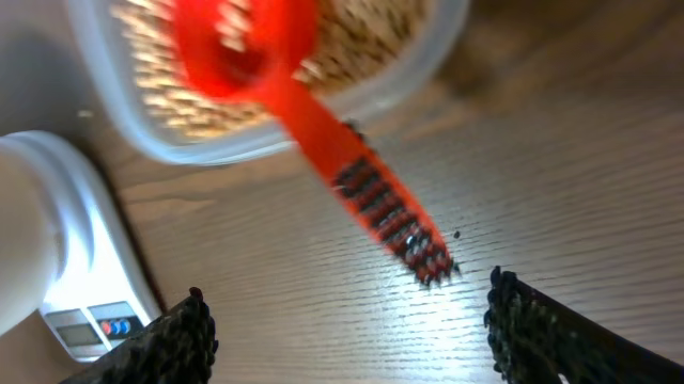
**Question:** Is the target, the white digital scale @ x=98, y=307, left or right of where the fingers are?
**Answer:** left

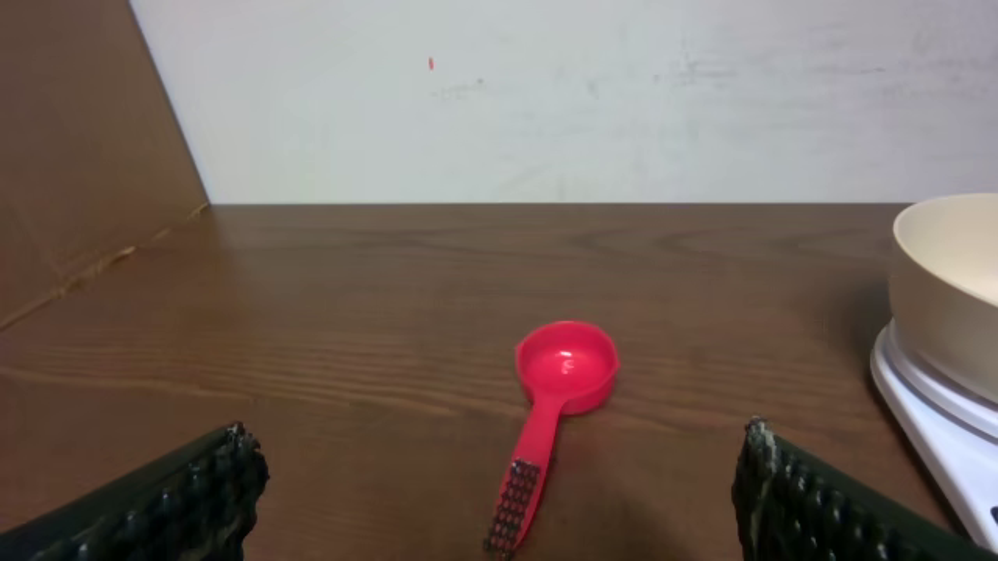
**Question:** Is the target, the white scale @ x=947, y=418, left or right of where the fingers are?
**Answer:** right

